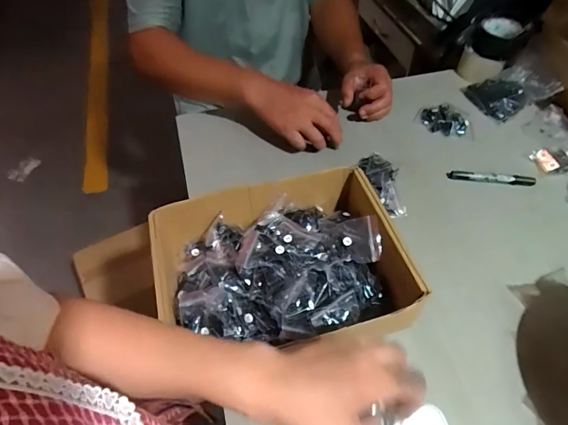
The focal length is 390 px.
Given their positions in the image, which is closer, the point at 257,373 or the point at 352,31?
the point at 257,373

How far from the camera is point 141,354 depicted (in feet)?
1.052

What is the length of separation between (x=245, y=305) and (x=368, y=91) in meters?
0.446

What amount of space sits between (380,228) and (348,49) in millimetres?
618

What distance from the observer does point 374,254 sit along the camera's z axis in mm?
487

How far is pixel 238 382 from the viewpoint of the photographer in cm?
30.7

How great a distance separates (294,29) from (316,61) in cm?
9.4

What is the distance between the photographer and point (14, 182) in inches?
75.33

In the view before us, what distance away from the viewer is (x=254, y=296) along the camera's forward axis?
44.7 cm

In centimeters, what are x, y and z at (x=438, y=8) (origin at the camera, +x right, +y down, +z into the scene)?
(39.9, -52.4, 101.5)

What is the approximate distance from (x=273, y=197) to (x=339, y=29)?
1.927 feet

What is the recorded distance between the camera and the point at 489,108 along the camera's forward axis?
747 mm

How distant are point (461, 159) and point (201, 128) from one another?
1.598 feet

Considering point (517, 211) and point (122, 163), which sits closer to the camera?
point (517, 211)

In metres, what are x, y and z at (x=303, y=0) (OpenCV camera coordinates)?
(0.046, -0.495, 0.920)

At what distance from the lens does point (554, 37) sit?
751 millimetres

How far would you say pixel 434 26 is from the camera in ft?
3.206

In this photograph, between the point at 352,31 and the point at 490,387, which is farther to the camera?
the point at 352,31

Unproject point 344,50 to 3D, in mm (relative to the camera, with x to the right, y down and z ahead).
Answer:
(147, -394, 961)

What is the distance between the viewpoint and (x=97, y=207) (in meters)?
2.132

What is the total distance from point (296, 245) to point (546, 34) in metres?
0.683

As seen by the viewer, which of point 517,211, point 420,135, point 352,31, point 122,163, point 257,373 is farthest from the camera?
point 122,163

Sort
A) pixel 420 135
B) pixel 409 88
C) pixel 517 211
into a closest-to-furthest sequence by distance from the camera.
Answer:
1. pixel 517 211
2. pixel 420 135
3. pixel 409 88
